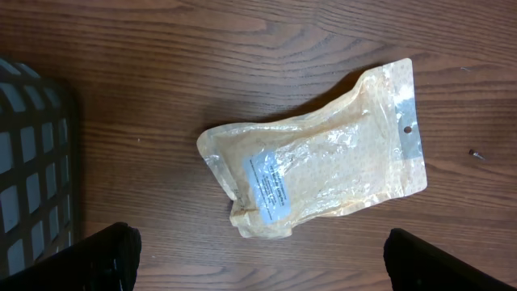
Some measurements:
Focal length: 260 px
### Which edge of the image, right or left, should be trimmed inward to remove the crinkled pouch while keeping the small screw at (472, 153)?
Left

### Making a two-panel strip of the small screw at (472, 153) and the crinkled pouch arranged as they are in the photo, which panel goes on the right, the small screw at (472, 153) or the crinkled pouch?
The small screw

